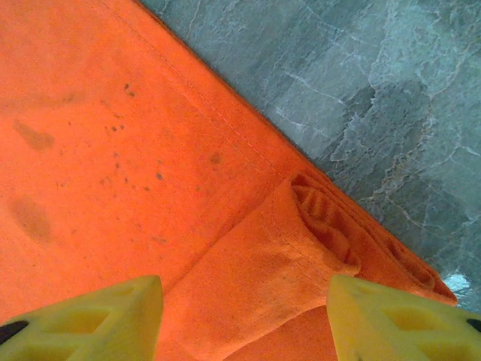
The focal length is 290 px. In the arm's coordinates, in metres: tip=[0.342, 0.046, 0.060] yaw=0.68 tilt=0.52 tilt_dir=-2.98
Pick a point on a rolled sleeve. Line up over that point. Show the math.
Rolled sleeve: pixel (263, 271)
Going straight down, the gripper lands at: (276, 252)
Offset right in the picture ≈ -0.006 m
Offset up in the picture ≈ -0.011 m
Picture right, in the arm's axes = (cos(yaw), sin(yaw)) = (cos(0.68), sin(0.68)) = (0.778, 0.629)
Picture up, in the arm's axes = (-sin(yaw), cos(yaw)) = (-0.629, 0.778)
Move = offset right · picture right + offset up · picture up = -0.006 · (0.778, 0.629) + (-0.011) · (-0.629, 0.778) = (0.002, -0.012) m
Goal = tip + move = (0.342, 0.046) + (0.002, -0.012) = (0.344, 0.034) m
Length of the move = √(0.002² + (-0.012)²) = 0.012 m
Lined up before the move (within 0.02 m)? 0.012 < 0.02, so yes
